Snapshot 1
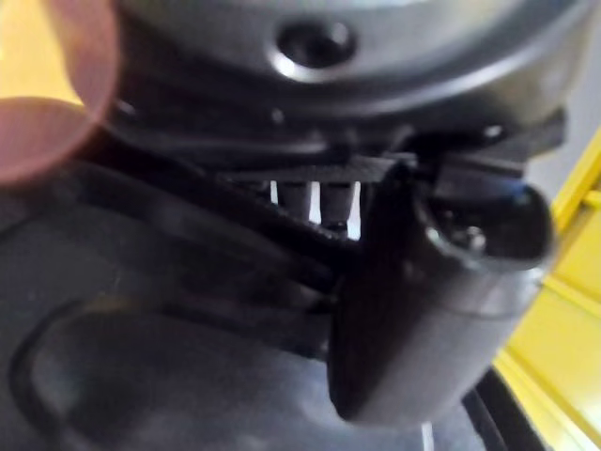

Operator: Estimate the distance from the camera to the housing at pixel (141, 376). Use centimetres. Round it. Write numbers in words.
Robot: Ten centimetres
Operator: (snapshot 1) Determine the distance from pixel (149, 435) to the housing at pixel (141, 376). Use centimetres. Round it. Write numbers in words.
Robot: Two centimetres
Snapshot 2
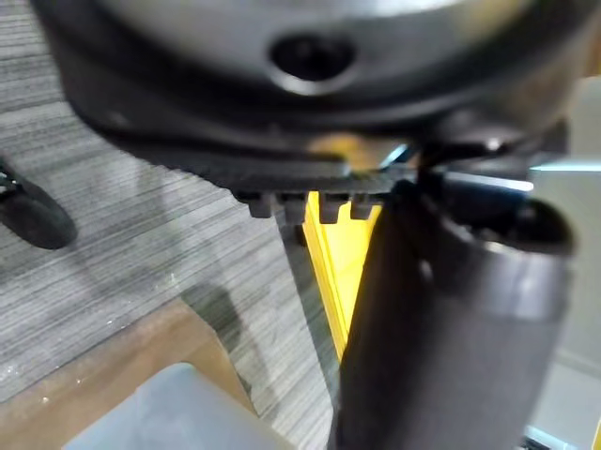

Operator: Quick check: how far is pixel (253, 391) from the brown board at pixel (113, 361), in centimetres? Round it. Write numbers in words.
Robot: Fifty-three centimetres
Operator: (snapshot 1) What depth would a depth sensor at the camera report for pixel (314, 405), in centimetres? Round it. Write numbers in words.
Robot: Ten centimetres
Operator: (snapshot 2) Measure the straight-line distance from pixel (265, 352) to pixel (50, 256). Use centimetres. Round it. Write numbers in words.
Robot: Sixty-two centimetres
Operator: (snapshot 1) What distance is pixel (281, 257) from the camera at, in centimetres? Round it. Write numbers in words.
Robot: Eight centimetres
